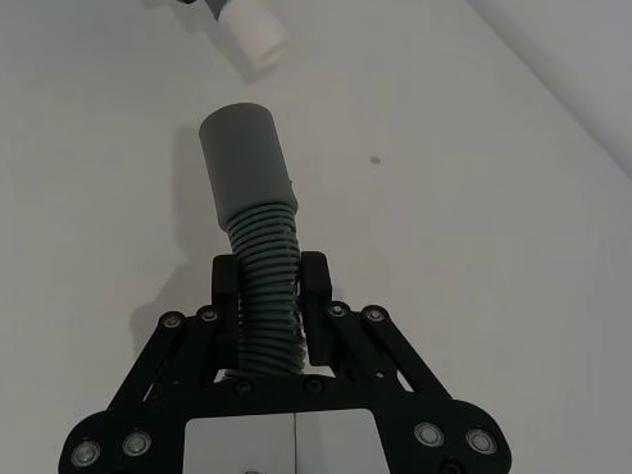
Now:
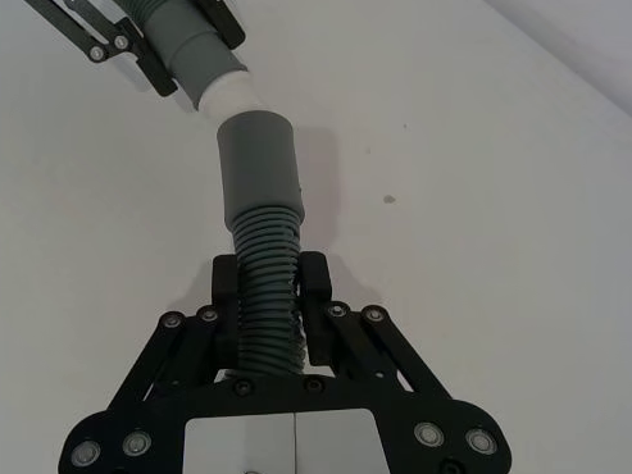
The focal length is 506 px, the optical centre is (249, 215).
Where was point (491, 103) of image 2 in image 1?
[466, 89]
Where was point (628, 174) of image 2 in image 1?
[571, 166]
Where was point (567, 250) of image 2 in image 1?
[516, 221]
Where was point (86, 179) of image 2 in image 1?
[96, 100]
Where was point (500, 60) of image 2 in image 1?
[477, 55]
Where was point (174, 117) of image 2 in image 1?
[185, 56]
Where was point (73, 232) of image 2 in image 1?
[80, 146]
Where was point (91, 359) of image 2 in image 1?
[90, 262]
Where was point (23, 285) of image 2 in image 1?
[27, 188]
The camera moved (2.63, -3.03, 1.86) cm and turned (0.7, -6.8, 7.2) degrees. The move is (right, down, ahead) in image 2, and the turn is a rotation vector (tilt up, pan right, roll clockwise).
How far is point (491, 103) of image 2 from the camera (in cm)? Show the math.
Same point in image 1: (466, 89)
Lens distortion: small
Without the rotation = (466, 89) rotated by (-0.7, 6.8, -7.2) degrees = (522, 57)
Shift in y = 57 − 103 = -46 px
Pixels from centre = 57 − 215 = -158 px
Depth = (focal length × move down − pixels from centre × move ahead) ÷ shift = (506 × (-3.03) − (-158) × 1.86) ÷ (-46) = (-1533.18 − (-293.88)) ÷ (-46) = -1239.3 ÷ (-46) = 26.9 cm
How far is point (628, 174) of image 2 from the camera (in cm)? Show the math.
Same point in image 1: (571, 166)
Lens distortion: small
Without the rotation = (571, 166) rotated by (-0.7, 6.8, -7.2) degrees = (652, 121)
Shift in y = 121 − 174 = -53 px
Pixels from centre = 121 − 215 = -94 px
Depth = (focal length × move down − pixels from centre × move ahead) ÷ shift = (506 × (-3.03) − (-94) × 1.86) ÷ (-53) = (-1533.18 − (-174.84)) ÷ (-53) = -1358.34 ÷ (-53) = 25.6 cm
